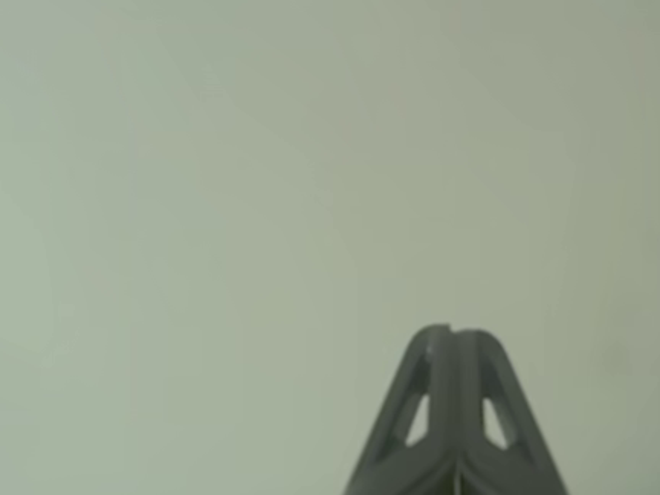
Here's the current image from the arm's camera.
Which would the camera see as farther away: the spot at (168, 355) or the spot at (488, 164)? Answer in a sentence.
It's the spot at (168, 355).
Which would the camera see as farther away: the spot at (58, 355) or the spot at (556, 162)? Answer in a sentence.
It's the spot at (58, 355).
If I'm looking through this camera, how far away is the spot at (170, 347)? Tell me briefly.
About 94.9 cm from the camera.
